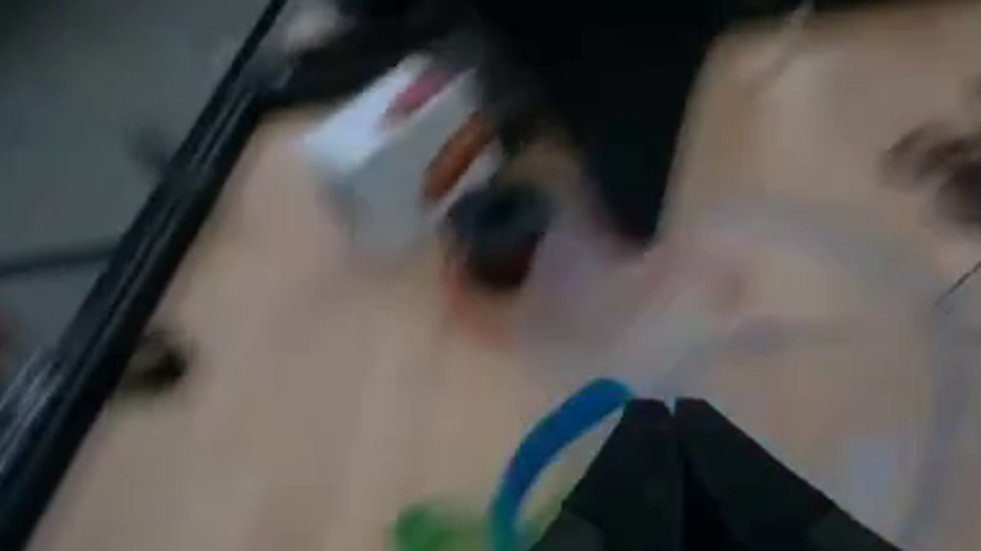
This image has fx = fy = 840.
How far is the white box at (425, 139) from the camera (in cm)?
50.6
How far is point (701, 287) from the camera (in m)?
0.445
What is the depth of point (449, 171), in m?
0.517
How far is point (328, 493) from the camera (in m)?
0.401
